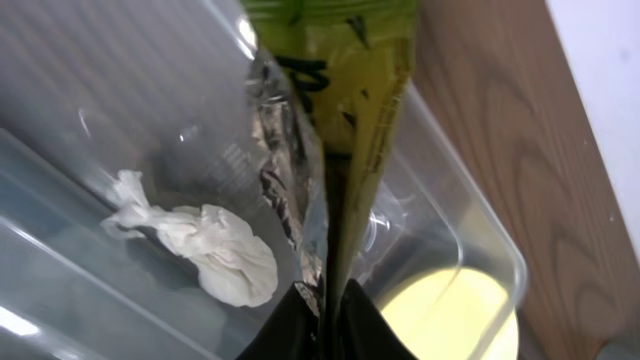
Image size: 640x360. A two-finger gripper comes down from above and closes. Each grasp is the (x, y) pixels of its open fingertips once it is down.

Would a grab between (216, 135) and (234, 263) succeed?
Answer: No

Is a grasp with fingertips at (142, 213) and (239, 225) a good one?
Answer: No

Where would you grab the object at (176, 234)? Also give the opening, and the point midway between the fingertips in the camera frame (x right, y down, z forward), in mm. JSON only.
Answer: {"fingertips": [[165, 264], [235, 186]], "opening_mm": 57, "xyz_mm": [-69, 25, 184]}

